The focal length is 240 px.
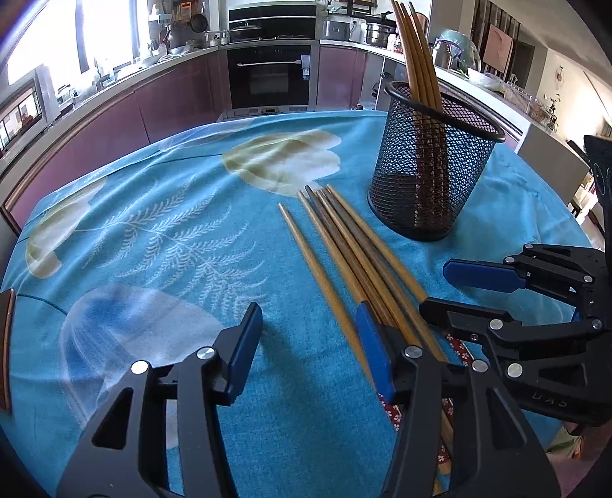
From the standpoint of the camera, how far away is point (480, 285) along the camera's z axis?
124 millimetres

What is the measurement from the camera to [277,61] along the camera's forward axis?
1596mm

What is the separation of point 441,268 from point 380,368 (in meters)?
0.105

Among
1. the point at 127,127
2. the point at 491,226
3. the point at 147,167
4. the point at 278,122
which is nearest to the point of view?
the point at 491,226

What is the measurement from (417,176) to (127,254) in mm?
217

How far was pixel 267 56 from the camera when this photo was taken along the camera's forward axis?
1.546 m

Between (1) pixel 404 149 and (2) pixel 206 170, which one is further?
(2) pixel 206 170

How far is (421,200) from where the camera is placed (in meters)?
0.145

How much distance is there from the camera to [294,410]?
0.095 m

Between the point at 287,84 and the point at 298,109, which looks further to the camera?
the point at 298,109

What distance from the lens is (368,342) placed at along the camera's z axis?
9.6 centimetres

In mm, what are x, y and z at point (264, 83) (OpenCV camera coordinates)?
(-399, -1518, 1769)

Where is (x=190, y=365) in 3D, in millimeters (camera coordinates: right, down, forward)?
(-40, 41, 67)

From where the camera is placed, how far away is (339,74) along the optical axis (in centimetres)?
172.7

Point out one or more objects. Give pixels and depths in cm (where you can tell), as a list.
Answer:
- mesh holder [432, 169]
- loose chopsticks [345, 249]: 15.5 cm
- cloth-covered counter [173, 237]: 15.7 cm

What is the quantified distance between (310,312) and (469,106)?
19.7 cm

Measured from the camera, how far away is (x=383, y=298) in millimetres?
132

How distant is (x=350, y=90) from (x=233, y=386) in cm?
242.5
